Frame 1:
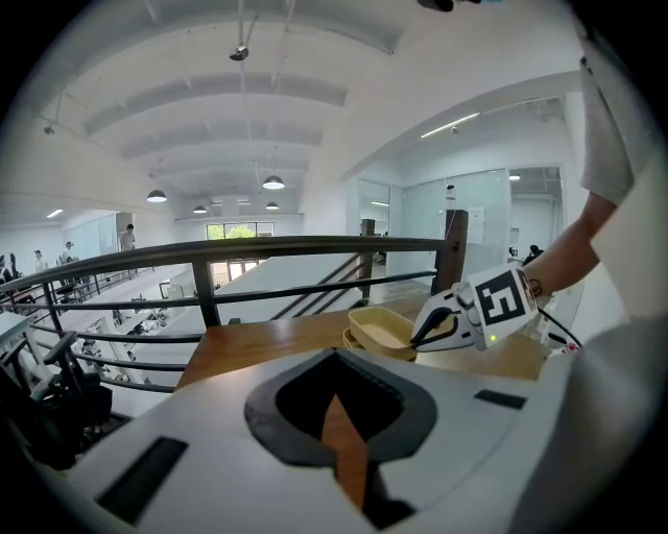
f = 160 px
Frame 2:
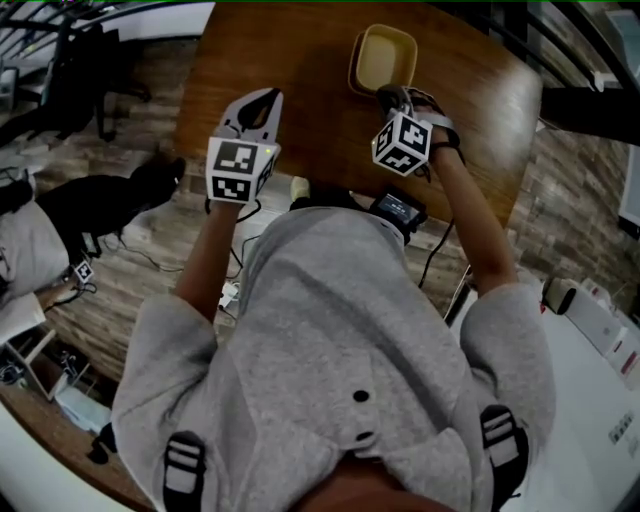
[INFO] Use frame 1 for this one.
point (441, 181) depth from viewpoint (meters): 2.80
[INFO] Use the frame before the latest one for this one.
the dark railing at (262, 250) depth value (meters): 0.56
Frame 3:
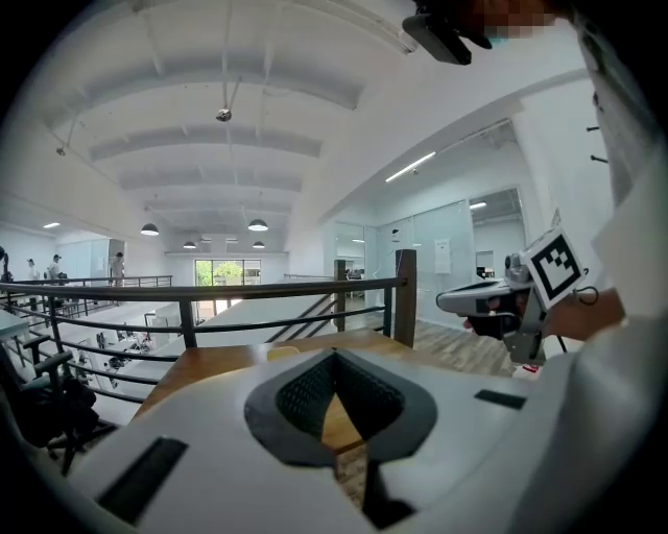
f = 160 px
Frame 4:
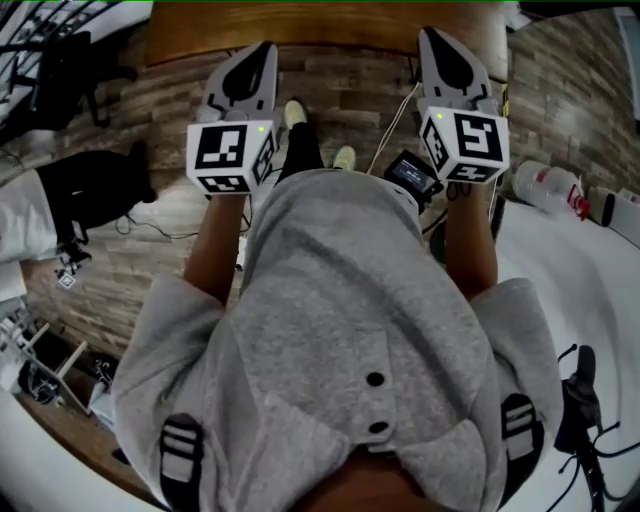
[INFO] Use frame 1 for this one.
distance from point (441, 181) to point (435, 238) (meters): 1.31
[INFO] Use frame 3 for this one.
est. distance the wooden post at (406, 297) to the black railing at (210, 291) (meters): 1.54
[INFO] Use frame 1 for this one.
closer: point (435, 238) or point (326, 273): point (326, 273)
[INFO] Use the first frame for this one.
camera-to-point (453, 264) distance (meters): 1.18
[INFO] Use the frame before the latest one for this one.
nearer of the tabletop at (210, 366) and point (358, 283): tabletop at (210, 366)
